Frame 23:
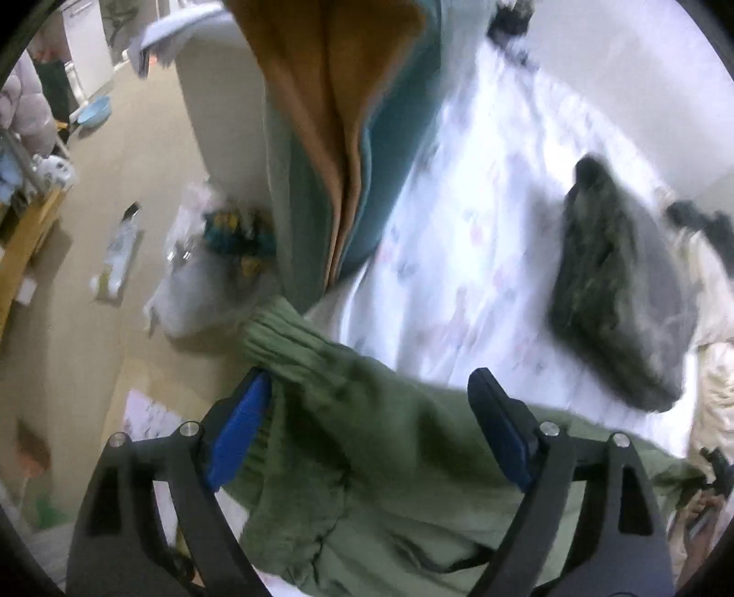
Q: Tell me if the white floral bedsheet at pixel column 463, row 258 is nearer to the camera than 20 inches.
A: yes
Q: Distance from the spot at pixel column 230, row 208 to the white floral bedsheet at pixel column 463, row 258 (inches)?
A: 19.6
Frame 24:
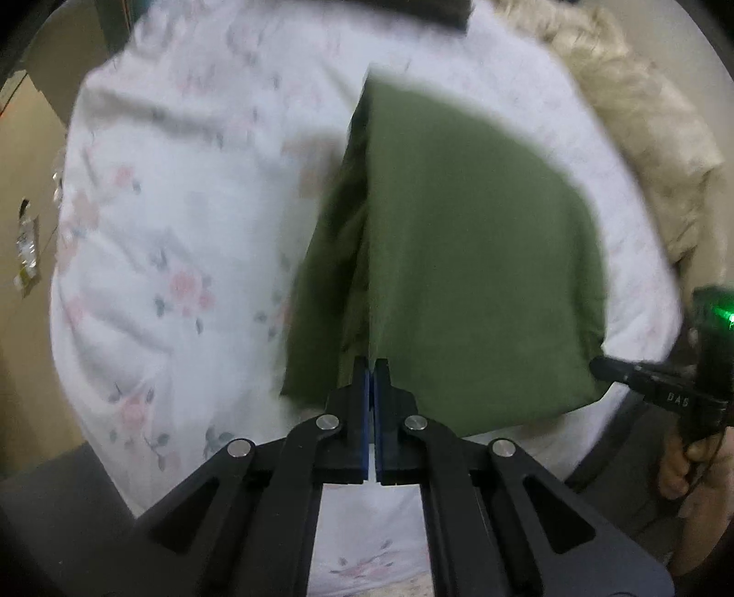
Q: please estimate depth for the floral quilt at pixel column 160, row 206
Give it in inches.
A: 5.7
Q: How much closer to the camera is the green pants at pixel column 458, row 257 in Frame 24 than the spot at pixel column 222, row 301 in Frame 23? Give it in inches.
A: 15.6
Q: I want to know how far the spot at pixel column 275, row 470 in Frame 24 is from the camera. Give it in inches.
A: 2.4
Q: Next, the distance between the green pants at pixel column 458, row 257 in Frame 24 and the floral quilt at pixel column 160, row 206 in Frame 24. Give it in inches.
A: 7.7
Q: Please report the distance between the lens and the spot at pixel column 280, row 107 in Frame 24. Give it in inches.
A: 7.5
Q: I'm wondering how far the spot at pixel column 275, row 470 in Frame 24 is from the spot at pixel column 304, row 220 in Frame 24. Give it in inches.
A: 6.2
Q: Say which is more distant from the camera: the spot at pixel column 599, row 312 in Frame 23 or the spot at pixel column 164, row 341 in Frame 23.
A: spot at pixel column 164, row 341 in Frame 23
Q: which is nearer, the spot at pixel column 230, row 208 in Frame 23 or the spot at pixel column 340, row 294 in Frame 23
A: spot at pixel column 340, row 294 in Frame 23
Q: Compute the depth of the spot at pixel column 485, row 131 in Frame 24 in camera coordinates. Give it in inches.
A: 6.6
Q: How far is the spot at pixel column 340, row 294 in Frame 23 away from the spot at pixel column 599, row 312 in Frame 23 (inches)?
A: 8.7
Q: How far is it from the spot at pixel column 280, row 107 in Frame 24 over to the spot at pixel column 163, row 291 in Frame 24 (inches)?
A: 6.7
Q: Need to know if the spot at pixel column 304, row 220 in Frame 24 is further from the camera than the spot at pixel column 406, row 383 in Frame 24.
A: yes
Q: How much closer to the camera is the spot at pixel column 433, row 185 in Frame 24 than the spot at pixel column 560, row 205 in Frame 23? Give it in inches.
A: 5.9
